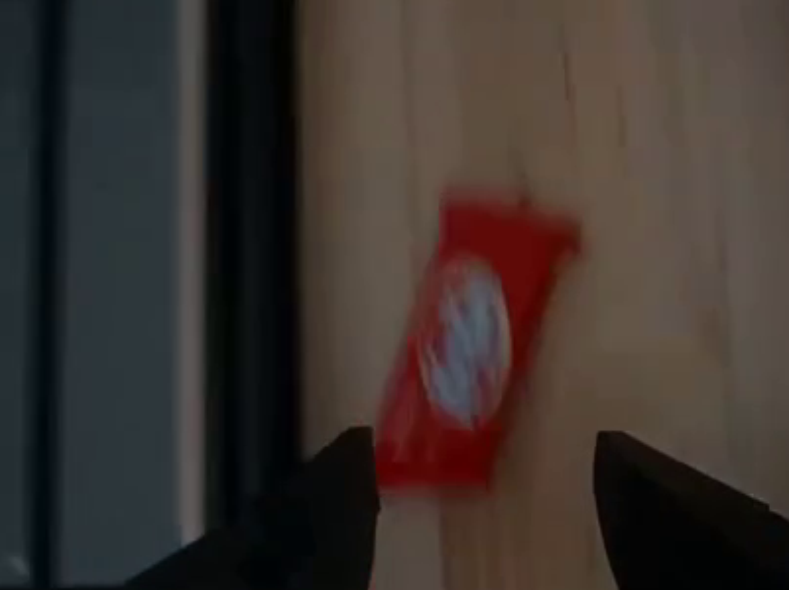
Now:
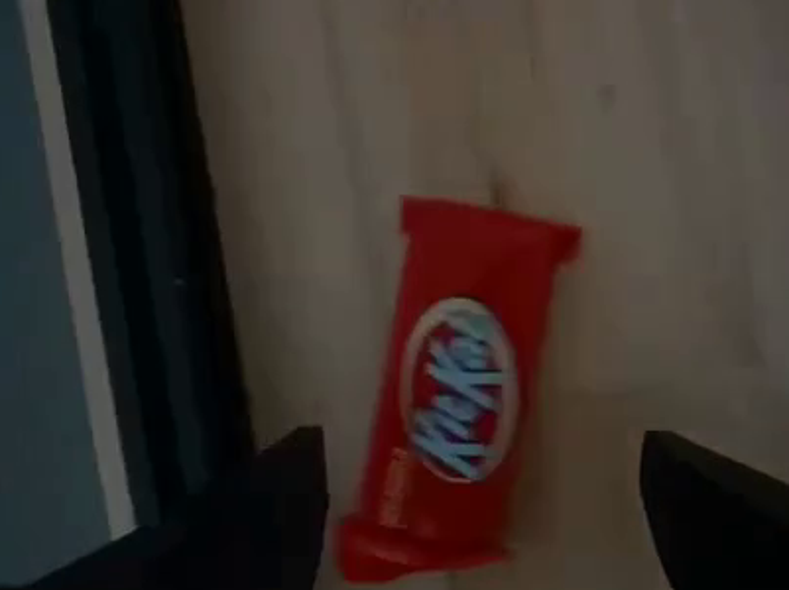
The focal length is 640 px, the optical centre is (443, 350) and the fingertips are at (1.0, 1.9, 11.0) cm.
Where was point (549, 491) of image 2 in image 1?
[533, 452]
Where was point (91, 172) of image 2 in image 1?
[211, 177]
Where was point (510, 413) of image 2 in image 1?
[504, 378]
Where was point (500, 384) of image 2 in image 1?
[500, 352]
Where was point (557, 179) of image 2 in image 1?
[570, 183]
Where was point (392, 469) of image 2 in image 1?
[406, 412]
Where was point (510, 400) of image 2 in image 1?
[505, 367]
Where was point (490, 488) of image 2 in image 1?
[482, 438]
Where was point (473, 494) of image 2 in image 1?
[467, 440]
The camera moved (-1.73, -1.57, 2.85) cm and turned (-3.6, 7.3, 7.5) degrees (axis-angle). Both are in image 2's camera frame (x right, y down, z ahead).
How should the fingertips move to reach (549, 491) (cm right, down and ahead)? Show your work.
In image 1: (533, 452)
Lens distortion: small
Corrected for the turn = (533, 452) rotated by (3.6, -7.3, -7.5) degrees = (460, 403)
Parallax in x = 460 - 549 = -89 px
Pixels from centre = 460 - 443 = 17 px
Depth = (focal length * move right - pixels from centre * move ahead) / parallax = (640 * (-1.73) - 17 * 2.85) / (-89) = (-1107.2 - 48.45) / (-89) = -1155.65 / (-89) = 13.0 cm
Right of the camera = (x - centre x) * depth / focal length = (549 - 443) * 13.0 / 640 = 2.2 cm
Down from the camera = (y - centre y) * depth / focal length = (491 - 350) * 13.0 / 640 = 2.9 cm
From the fingertips = (right, down, depth) - fingertips = (2.2, 2.9, 13.0) - (1.0, 1.9, 11.0) = (1.2, 1.0, 2.0) cm
Would closing now pinch that exact spot? no
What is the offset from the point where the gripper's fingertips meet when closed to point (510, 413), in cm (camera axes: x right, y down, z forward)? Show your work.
In image 1: (504, 378)
Lens distortion: small
Corrected for the turn = (504, 378) rotated by (3.6, -7.3, -7.5) degrees = (423, 335)
Parallax in x = 423 - 510 = -87 px
Pixels from centre = 423 - 443 = -20 px
Depth = (focal length * move right - pixels from centre * move ahead) / parallax = (640 * (-1.73) - (-20) * 2.85) / (-87) = (-1107.2 - (-57)) / (-87) = -1050.2 / (-87) = 12.1 cm
Right of the camera = (x - centre x) * depth / focal length = (510 - 443) * 12.1 / 640 = 1.3 cm
Down from the camera = (y - centre y) * depth / focal length = (413 - 350) * 12.1 / 640 = 1.2 cm
From the fingertips = (right, down, depth) - fingertips = (1.3, 1.2, 12.1) - (1.0, 1.9, 11.0) = (0.3, -0.7, 1.1) cm
Would closing now pinch that exact spot? maybe
